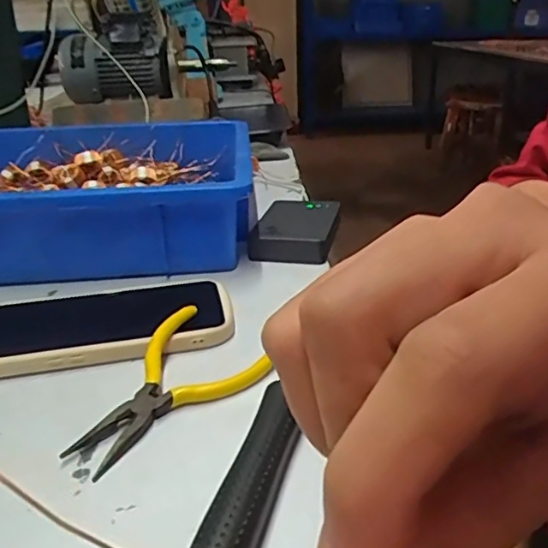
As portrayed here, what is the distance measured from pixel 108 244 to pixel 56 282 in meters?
0.054

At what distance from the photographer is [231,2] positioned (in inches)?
70.71

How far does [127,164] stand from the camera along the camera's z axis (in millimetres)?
554

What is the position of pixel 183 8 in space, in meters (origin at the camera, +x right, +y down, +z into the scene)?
(-0.196, -0.575, 1.209)

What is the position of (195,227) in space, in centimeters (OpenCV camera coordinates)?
(-6.1, -3.7, 44.5)

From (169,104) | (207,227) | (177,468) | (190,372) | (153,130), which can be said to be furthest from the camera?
(169,104)

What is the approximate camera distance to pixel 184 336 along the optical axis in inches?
14.17

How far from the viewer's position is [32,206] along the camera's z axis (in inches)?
16.27

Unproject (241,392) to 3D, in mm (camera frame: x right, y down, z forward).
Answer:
(-18, 65, 323)

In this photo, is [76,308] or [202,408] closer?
[202,408]

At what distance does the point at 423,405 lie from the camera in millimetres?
88

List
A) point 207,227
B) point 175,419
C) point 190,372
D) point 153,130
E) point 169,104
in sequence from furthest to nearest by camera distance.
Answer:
point 169,104 > point 153,130 > point 207,227 > point 190,372 > point 175,419

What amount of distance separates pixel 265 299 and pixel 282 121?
27.45 inches

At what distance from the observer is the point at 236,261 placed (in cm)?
46.9

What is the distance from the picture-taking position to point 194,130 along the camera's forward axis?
648 mm

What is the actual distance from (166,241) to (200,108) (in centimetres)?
40.7

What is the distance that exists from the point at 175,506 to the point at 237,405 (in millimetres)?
68

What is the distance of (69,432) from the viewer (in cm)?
30.1

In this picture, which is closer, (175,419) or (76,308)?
(175,419)

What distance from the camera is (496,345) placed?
90 millimetres

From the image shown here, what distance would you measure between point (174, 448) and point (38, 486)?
0.062 metres

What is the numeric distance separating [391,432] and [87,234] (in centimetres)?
38.7

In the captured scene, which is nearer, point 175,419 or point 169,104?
point 175,419
